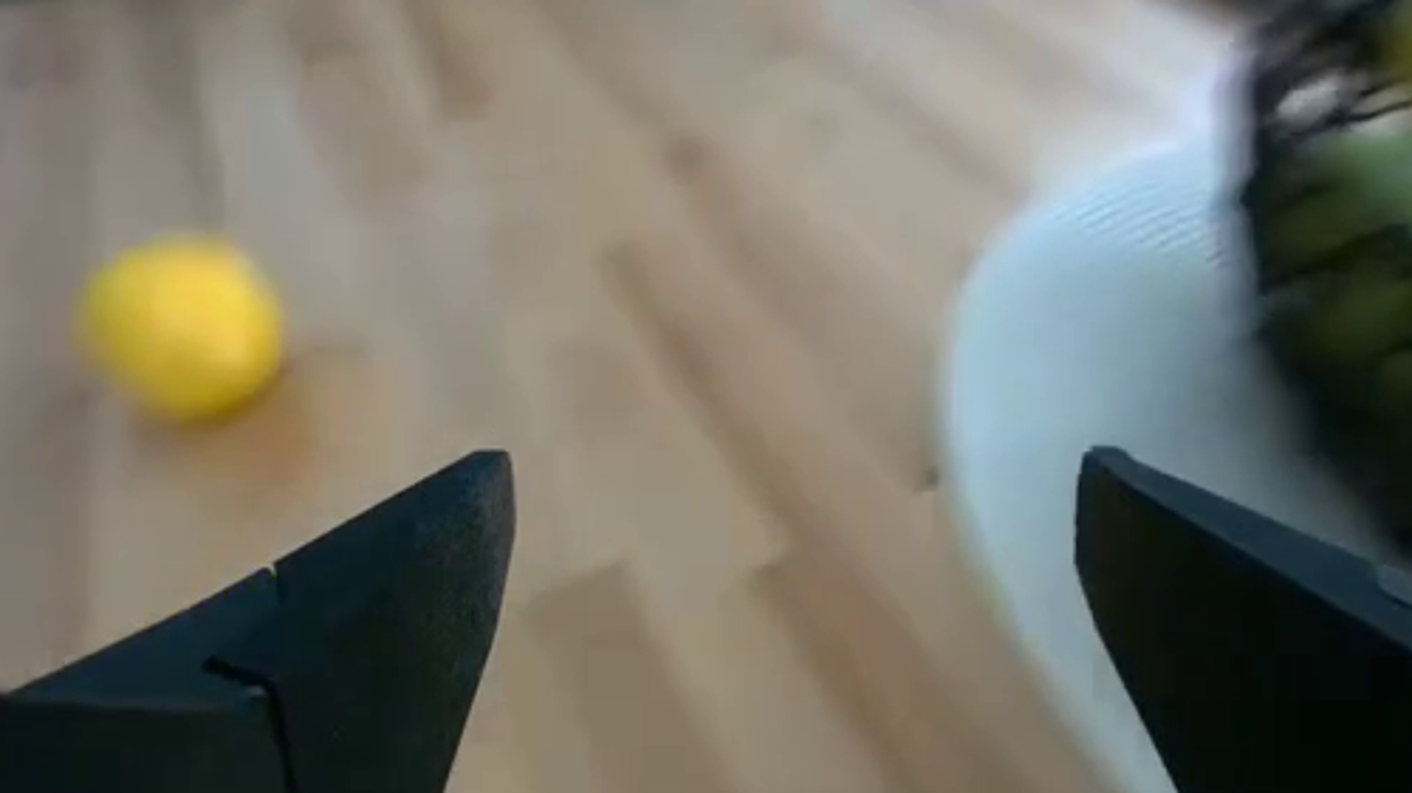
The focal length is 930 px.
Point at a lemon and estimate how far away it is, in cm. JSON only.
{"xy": [182, 331], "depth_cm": 27.7}
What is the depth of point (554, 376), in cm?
31.4
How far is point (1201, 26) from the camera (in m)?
0.509
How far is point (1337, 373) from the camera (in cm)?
24.4
